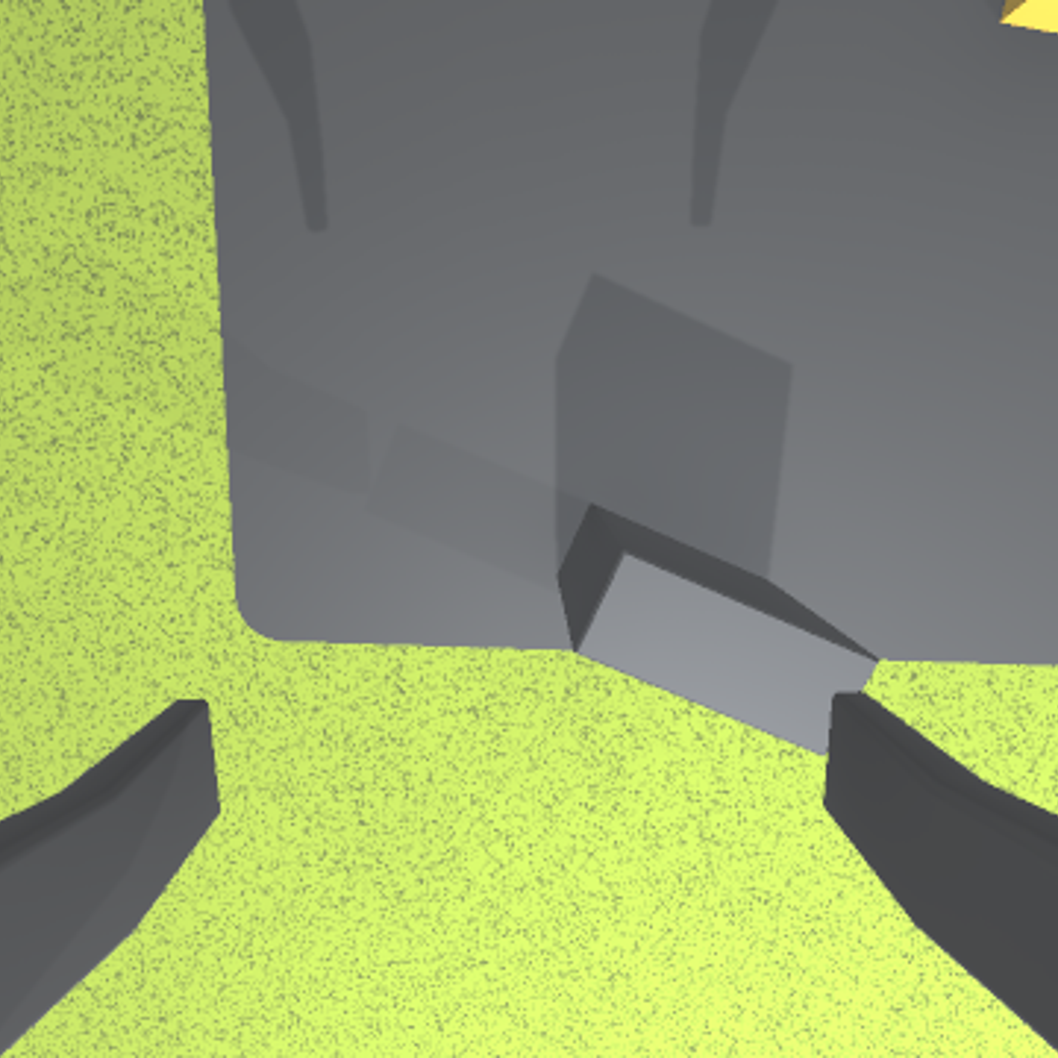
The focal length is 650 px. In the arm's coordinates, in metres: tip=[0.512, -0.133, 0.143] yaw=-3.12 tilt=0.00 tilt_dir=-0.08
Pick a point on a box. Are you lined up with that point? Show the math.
Box: at (706, 630)
Going straight down, the gripper lands at: (519, 574)
Offset right in the image ≈ 0.047 m
Offset up in the image ≈ 0.005 m (as if seen from straight overhead; perspective puts the point's pixel below the landing spot)
Image right, in the arm's axes = (cos(yaw), sin(yaw)) = (cos(-3.12), sin(-3.12)) = (-1.000, -0.022)
Image up, in the arm's axes = (-sin(yaw), cos(yaw)) = (0.022, -1.000)
Move = offset right × image right + offset up × image up = 0.047 × (-1.000, -0.022) + 0.005 × (0.022, -1.000) = (-0.047, -0.006) m
Target = tip + move = (0.512, -0.133) + (-0.047, -0.006) = (0.465, -0.139) m
Distance to move = √((-0.047)² + (-0.006)²) = 0.047 m
Lined up (within 0.02 m)? 0.047 ≥ 0.02, so no
